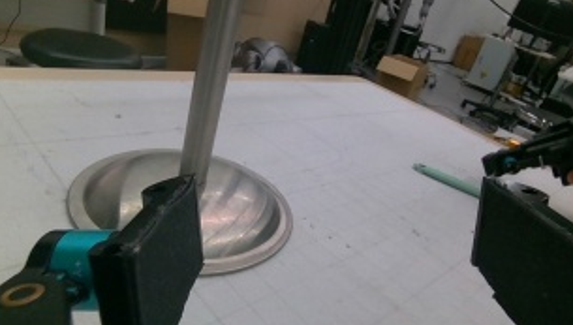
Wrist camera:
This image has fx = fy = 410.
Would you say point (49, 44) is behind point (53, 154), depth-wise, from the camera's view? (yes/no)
Yes.
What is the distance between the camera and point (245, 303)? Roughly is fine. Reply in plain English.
Roughly 218 mm.
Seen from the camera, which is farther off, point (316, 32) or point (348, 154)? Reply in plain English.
That would be point (316, 32).
